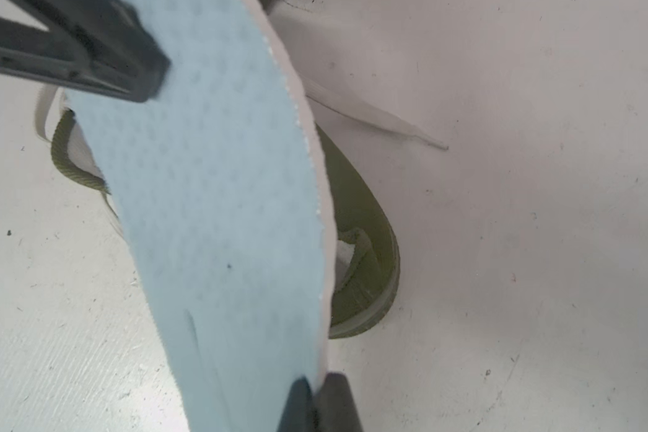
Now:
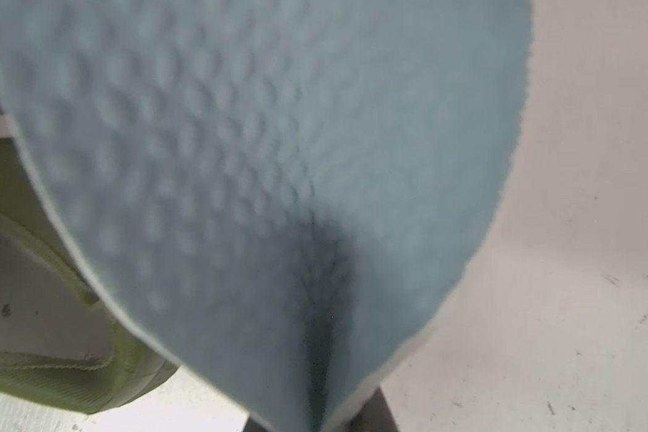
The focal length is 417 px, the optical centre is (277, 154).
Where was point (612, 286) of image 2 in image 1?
out of view
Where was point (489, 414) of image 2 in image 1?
out of view
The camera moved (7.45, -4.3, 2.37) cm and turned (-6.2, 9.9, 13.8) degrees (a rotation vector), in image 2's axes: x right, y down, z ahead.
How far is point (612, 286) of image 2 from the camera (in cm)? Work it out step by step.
Match in image 1: out of view, so can't triangulate
Estimated depth ~ 19.2 cm
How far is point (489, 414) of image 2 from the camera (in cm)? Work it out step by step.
Match in image 1: out of view, so can't triangulate
Estimated depth ~ 18.9 cm
